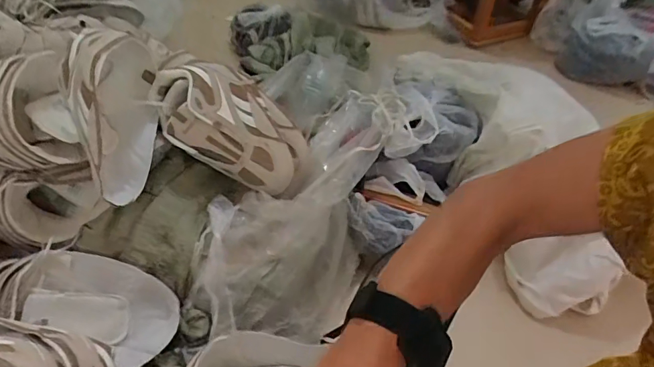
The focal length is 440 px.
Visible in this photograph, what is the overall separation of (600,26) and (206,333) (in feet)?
4.75

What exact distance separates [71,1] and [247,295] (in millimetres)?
765

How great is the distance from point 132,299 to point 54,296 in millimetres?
109

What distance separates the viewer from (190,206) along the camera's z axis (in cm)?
73.7

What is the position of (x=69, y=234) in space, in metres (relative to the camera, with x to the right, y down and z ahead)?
(-0.427, 0.085, 0.728)

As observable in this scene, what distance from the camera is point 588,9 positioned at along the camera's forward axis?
1.53 metres

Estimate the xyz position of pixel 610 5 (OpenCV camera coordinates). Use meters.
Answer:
(1.062, -0.670, 1.647)

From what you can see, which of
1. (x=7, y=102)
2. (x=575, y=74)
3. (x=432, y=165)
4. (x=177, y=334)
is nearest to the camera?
(x=7, y=102)

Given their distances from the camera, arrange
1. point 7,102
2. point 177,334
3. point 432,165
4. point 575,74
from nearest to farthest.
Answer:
point 7,102 → point 177,334 → point 432,165 → point 575,74

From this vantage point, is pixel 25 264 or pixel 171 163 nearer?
pixel 25 264

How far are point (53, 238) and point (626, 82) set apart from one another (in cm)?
153.9

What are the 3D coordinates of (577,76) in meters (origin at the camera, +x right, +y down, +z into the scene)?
(0.705, -0.300, 1.234)

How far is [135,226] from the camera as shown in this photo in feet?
2.33

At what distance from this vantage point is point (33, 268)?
654 mm

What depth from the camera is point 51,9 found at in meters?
0.97

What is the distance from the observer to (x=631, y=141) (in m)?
0.25

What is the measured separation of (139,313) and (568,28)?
1601mm

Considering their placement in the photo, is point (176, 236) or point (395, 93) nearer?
point (176, 236)

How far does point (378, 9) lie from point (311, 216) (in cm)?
107.2

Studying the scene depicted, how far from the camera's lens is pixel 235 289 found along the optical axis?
2.304 feet

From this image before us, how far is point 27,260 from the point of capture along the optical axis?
665mm

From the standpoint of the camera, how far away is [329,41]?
1266 millimetres

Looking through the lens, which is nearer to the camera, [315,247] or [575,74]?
[315,247]
